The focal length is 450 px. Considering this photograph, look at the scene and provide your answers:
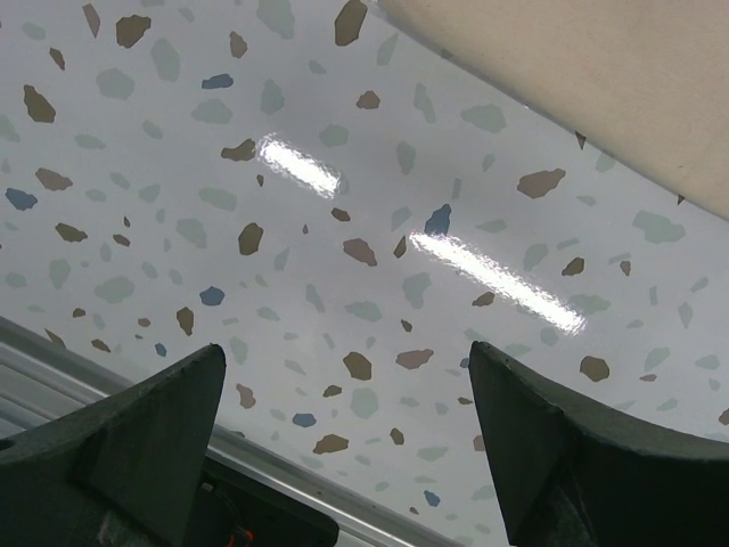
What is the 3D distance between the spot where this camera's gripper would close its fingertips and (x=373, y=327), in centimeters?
10.9

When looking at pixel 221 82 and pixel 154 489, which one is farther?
pixel 221 82

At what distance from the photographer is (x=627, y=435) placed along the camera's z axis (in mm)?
73

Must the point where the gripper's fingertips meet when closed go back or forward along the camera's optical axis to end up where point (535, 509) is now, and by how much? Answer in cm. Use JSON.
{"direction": "back", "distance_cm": 5.4}

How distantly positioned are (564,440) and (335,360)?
19.8 centimetres

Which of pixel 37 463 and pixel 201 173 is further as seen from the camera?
pixel 201 173

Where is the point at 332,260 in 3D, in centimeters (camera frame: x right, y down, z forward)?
(-2.2, -0.9, 24.4)

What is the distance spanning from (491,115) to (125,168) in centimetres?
19.2

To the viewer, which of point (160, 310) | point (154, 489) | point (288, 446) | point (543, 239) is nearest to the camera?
point (154, 489)

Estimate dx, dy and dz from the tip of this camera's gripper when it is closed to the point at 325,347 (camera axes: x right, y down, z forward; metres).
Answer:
(-0.020, 0.017, 0.118)

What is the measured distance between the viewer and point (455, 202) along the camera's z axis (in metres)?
0.22

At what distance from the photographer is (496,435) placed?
0.398 feet

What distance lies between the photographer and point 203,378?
0.419ft

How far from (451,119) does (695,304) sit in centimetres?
15.9

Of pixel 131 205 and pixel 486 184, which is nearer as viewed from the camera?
pixel 486 184

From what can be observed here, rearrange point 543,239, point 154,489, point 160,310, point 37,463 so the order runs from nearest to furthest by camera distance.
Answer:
point 37,463
point 154,489
point 543,239
point 160,310

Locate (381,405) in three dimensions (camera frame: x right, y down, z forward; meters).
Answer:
(0.006, 0.080, 0.278)

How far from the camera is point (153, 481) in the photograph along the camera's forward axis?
0.10 metres

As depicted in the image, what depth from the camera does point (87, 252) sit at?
26.1 cm

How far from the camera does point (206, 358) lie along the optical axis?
0.433 feet

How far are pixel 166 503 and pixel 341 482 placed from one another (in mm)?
224

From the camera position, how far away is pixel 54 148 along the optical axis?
238mm

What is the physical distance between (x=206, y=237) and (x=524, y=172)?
0.564 ft

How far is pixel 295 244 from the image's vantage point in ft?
0.80

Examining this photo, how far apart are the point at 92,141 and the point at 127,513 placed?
0.21 meters

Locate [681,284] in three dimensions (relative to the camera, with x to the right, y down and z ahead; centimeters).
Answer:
(15.9, 0.4, 22.5)

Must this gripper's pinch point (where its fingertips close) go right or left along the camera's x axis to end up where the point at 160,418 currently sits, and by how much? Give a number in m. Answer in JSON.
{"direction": "left", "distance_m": 0.040}
